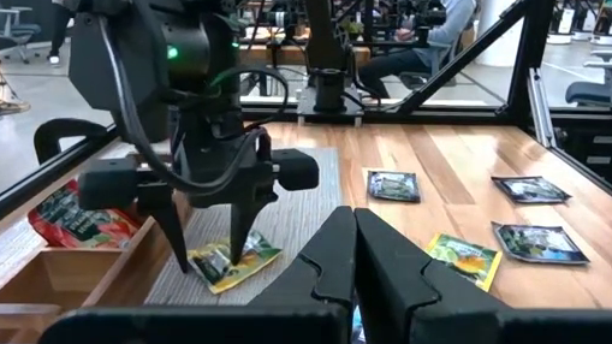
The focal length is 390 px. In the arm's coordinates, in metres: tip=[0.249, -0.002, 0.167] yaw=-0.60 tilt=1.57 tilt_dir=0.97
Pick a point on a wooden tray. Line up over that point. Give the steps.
Wooden tray: at (51, 284)
Going straight down, the gripper lands: below the picture
Gap right in the picture ≈ -0.217 m
Gap up in the picture ≈ 0.144 m
Picture right, in the arm's axes = (cos(yaw), sin(yaw)) = (cos(-0.60), sin(-0.60)) = (0.825, -0.565)
Picture up, in the arm's axes = (-sin(yaw), cos(yaw)) = (0.565, 0.825)
Move = gap right × picture right + gap up × picture up = -0.217 × (0.825, -0.565) + 0.144 × (0.565, 0.825) = (-0.098, 0.241) m
Target = tip + move = (0.249, -0.002) + (-0.098, 0.241) = (0.151, 0.239) m
Length of the move = √((-0.098)² + 0.241²) = 0.260 m
Lined up before moving (within 0.02 m)? 0.260 ≥ 0.02, so no
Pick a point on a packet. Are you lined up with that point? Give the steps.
Packet: at (238, 270)
Going straight down, the gripper lands: below the picture
Gap right in the picture ≈ -0.088 m
Gap up in the picture ≈ 0.201 m
Picture right, in the arm's axes = (cos(yaw), sin(yaw)) = (cos(-0.60), sin(-0.60)) = (0.825, -0.565)
Picture up, in the arm's axes = (-sin(yaw), cos(yaw)) = (0.565, 0.825)
Move = gap right × picture right + gap up × picture up = -0.088 × (0.825, -0.565) + 0.201 × (0.565, 0.825) = (0.041, 0.216) m
Target = tip + move = (0.249, -0.002) + (0.041, 0.216) = (0.290, 0.214) m
Length of the move = √(0.041² + 0.216²) = 0.220 m
Lined up (within 0.02 m)? 0.220 ≥ 0.02, so no
